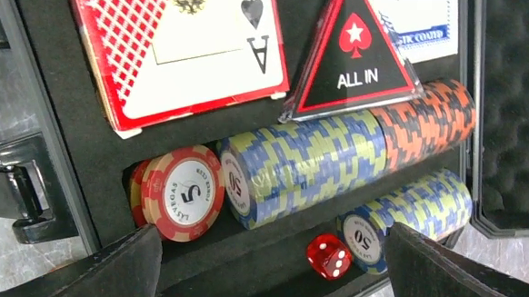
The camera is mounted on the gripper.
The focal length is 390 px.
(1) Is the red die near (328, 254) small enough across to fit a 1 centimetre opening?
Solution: no
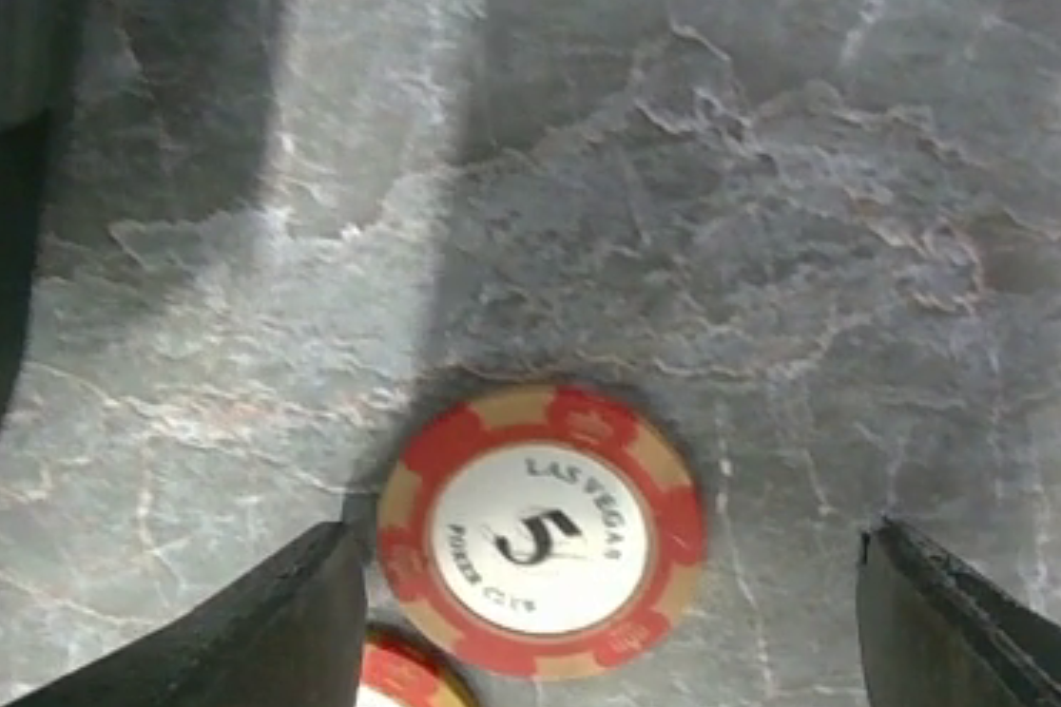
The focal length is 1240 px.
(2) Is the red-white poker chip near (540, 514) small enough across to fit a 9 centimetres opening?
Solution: yes
